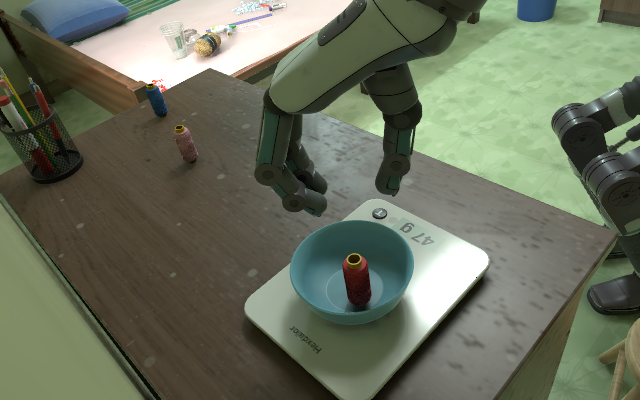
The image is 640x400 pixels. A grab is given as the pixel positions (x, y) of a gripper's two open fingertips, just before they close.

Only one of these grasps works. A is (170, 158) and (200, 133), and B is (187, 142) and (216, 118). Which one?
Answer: A

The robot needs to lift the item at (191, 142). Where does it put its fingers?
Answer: [[171, 150], [200, 140]]

